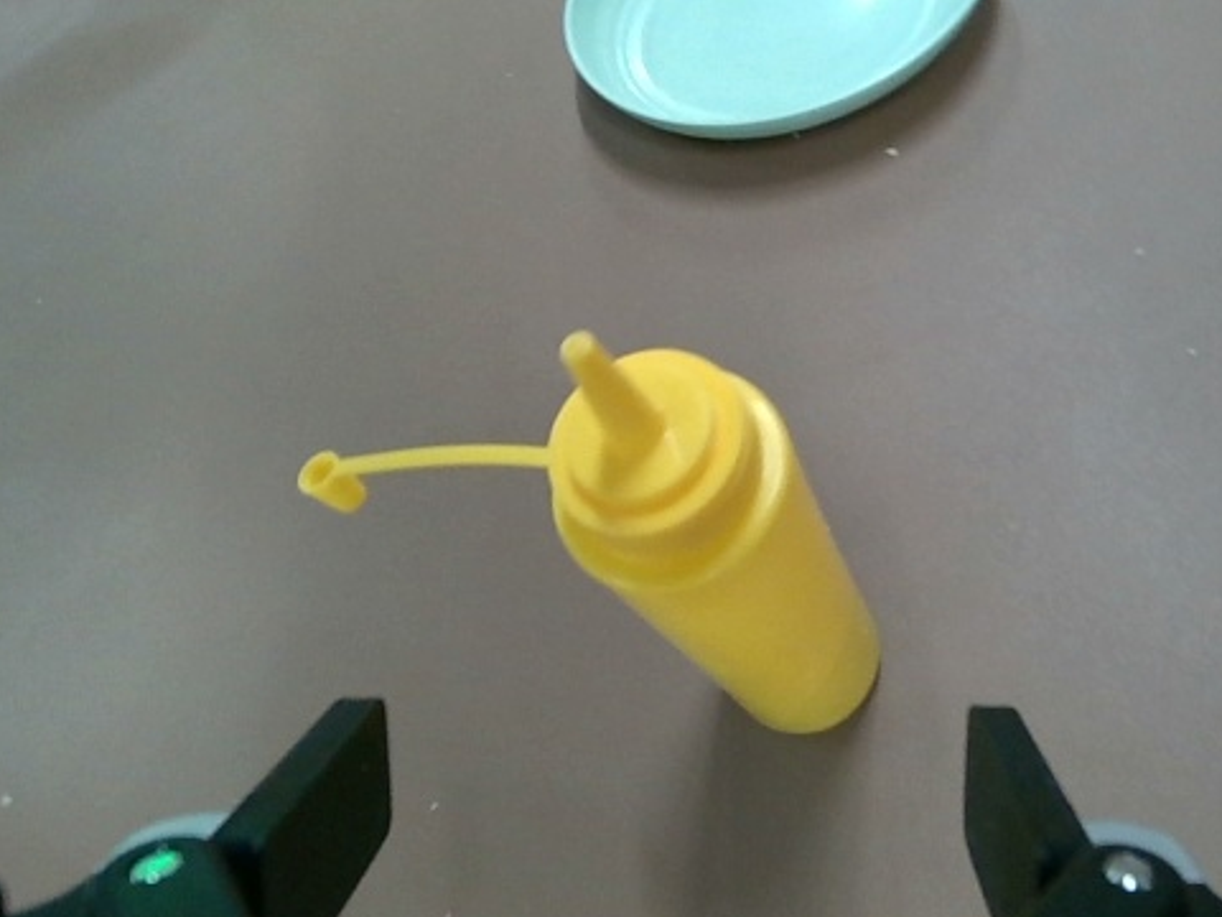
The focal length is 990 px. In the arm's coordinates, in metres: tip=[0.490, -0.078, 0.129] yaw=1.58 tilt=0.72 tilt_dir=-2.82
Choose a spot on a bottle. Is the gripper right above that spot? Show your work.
Bottle: pixel (706, 566)
Spot straight below the gripper: (839, 826)
Gap right in the image ~ 0.003 m
Gap up in the image ~ 0.028 m
Image right, in the arm's axes = (cos(yaw), sin(yaw)) = (cos(1.58), sin(1.58)) = (-0.009, 1.000)
Image up, in the arm's axes = (-sin(yaw), cos(yaw)) = (-1.000, -0.009)
Move = gap right * image right + gap up * image up = 0.003 * (-0.009, 1.000) + 0.028 * (-1.000, -0.009) = (-0.028, 0.003) m
New position = tip + move = (0.490, -0.078) + (-0.028, 0.003) = (0.462, -0.075) m
Distance to move = sqrt((-0.028)**2 + 0.003**2) = 0.028 m
Lined up (within 0.02 m)? 0.028 >= 0.02, so no
